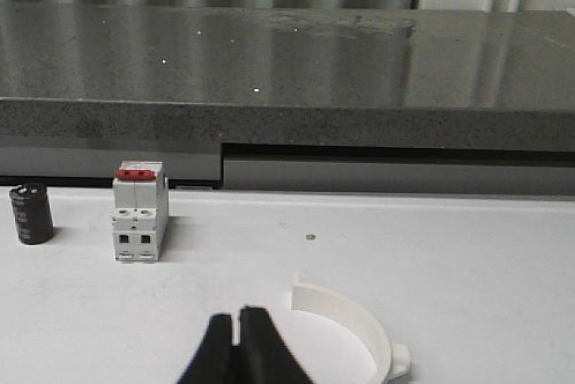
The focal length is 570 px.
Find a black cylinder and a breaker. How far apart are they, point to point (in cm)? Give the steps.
Black cylinder: at (31, 207), depth ≈ 48.0 cm
Breaker: at (139, 184), depth ≈ 45.4 cm
Offset across the image ≈ 9.6 cm
Depth offset = 48.0 - 45.4 = 2.6 cm
Total distance = √(offset across the image² + depth offset²) = √(9.6² + 2.6²) = 9.9 cm
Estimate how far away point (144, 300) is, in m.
0.427
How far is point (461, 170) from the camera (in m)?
0.573
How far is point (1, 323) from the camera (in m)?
0.403
